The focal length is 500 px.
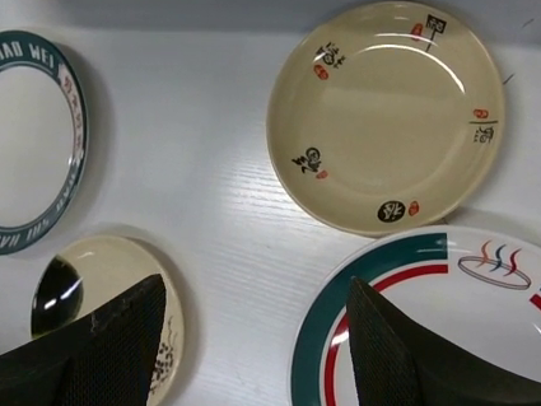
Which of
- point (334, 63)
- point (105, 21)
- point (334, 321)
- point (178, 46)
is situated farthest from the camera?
point (105, 21)

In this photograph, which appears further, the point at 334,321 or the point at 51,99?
the point at 51,99

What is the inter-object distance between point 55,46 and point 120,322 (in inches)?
15.29

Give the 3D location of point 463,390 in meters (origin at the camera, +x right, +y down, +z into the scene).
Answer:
(0.026, 0.025, 0.066)

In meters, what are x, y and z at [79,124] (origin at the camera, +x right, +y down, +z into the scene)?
(-0.158, -0.065, 0.416)

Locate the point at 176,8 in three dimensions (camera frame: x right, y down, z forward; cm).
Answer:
(-7.6, -15.7, 40.8)

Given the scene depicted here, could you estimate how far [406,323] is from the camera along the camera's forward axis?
0.334 feet

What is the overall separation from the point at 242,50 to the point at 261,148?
3.06 inches

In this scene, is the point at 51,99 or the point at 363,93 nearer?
the point at 363,93

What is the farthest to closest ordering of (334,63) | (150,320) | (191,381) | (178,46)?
(178,46), (191,381), (334,63), (150,320)

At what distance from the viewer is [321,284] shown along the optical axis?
0.344 metres

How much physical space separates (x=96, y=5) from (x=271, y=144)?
0.222m

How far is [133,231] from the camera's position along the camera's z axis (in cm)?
40.8

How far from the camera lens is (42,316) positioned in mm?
421

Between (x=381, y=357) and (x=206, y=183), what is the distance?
300 mm

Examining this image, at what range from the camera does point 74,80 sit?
41.6 cm

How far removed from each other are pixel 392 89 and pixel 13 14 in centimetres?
37.2

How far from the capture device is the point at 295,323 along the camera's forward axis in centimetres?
34.9

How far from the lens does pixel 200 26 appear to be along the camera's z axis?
0.398 metres

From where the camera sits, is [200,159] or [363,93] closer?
[363,93]

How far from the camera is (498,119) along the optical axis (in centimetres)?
29.5

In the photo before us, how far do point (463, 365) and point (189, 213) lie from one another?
1.060 ft

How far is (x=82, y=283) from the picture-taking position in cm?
41.9
